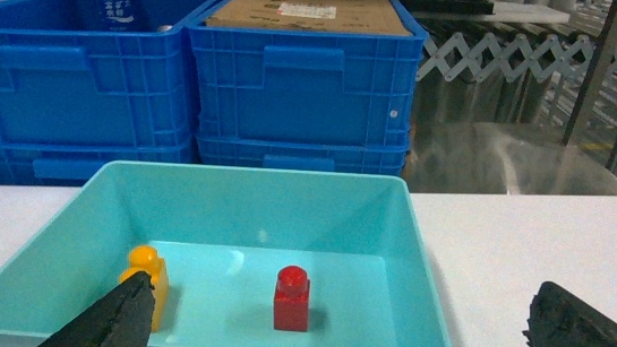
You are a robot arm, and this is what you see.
Q: Is the red block @ (293, 298) on the gripper's right or left side?
A: Left, judging by the image.
Q: As seen by the hand camera, should the hand move up or down to line up on the red block @ (293, 298)?
A: Shift down, then it points at the red block @ (293, 298).
Q: Measured only along the gripper's pointing direction, how far away from the fingertips is the red block @ (293, 298)?
A: 21.2 centimeters.
